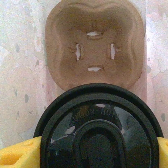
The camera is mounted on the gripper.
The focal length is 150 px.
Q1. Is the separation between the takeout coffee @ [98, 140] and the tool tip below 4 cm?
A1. yes

